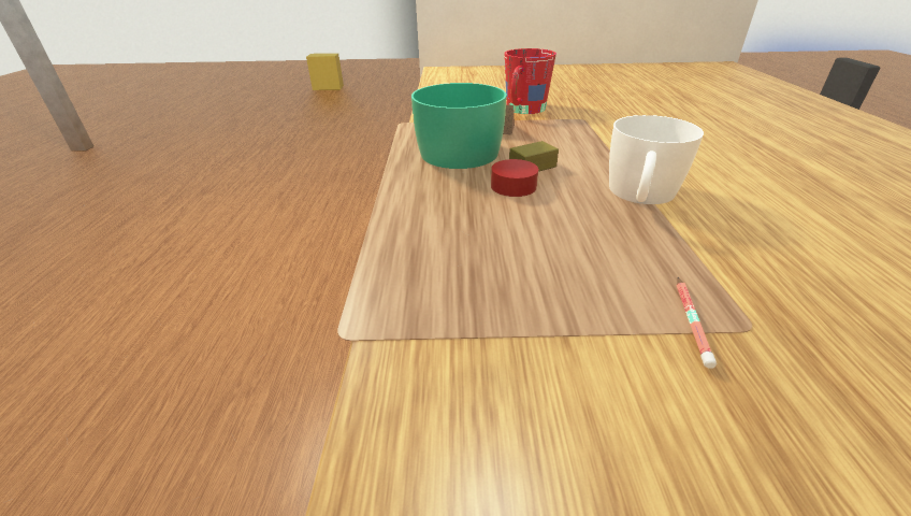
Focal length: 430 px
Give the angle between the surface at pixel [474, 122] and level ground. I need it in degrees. 89°
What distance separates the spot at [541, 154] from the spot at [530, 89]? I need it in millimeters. 252 mm
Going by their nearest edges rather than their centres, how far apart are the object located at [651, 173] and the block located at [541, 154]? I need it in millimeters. 71 mm
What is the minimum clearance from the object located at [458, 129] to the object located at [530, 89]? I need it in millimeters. 115 mm
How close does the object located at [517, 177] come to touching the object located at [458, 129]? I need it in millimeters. 41 mm
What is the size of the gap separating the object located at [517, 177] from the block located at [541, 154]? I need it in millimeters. 7 mm
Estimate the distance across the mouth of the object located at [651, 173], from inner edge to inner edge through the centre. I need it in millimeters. 90 mm
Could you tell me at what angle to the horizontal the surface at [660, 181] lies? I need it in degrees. 82°
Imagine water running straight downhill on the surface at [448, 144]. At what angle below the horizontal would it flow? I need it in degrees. 84°
